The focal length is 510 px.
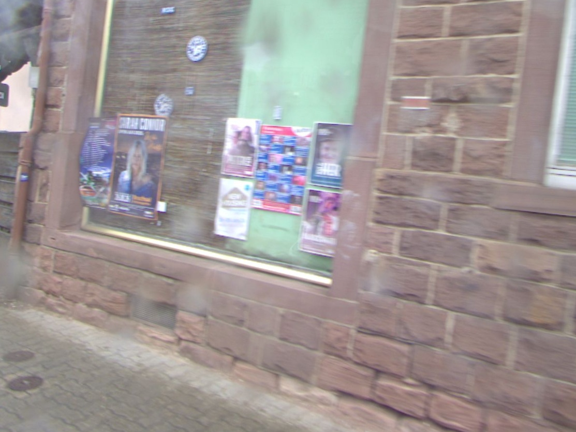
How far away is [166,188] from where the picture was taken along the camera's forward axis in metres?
4.24

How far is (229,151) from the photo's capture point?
389cm

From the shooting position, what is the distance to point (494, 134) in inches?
110

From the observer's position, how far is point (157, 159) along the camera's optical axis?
13.9ft

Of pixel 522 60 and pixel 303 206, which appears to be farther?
pixel 303 206

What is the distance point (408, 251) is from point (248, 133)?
151 centimetres

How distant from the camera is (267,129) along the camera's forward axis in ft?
12.2

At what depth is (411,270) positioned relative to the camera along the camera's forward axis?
292 centimetres

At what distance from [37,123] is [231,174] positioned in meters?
6.48

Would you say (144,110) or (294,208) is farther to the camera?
(144,110)

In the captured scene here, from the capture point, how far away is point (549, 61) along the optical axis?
8.62 feet

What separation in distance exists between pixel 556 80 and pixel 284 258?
200cm

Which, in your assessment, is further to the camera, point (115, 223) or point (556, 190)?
point (115, 223)

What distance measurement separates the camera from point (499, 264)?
2703 mm

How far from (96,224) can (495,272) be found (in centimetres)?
347

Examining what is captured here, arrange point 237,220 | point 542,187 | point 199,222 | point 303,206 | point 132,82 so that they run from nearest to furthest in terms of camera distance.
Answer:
1. point 542,187
2. point 303,206
3. point 237,220
4. point 199,222
5. point 132,82

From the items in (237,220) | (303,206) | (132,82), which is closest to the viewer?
(303,206)

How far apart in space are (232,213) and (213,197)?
0.25m

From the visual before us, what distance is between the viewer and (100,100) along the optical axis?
4567 mm

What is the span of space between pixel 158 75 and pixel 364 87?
6.50 ft

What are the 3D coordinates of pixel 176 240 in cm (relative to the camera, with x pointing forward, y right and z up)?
(428, -94, -20)

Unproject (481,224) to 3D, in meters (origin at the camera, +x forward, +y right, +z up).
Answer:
(2.74, 1.03, -0.04)

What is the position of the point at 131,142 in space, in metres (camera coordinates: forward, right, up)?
(4.38, -1.36, 0.61)
